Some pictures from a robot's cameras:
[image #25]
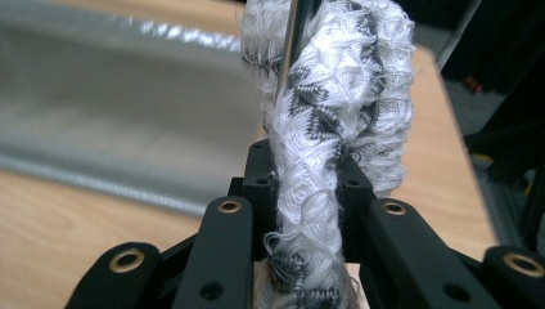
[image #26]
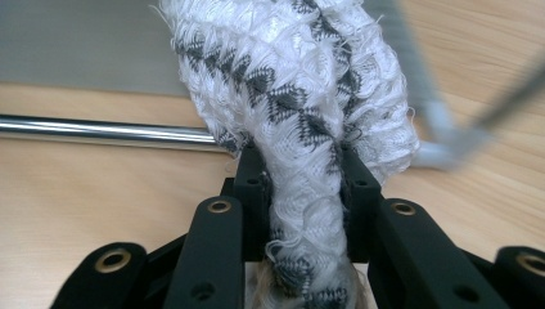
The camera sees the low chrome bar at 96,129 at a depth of 120 millimetres.
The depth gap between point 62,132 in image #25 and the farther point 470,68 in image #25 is 1509 millimetres.
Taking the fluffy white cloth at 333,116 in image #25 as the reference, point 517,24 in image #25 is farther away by 1433 millimetres.
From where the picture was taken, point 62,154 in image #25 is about 209 millimetres away.
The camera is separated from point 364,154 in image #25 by 107 millimetres.
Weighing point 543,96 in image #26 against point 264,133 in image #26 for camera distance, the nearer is point 264,133 in image #26.
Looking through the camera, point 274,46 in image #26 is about 77 millimetres away.
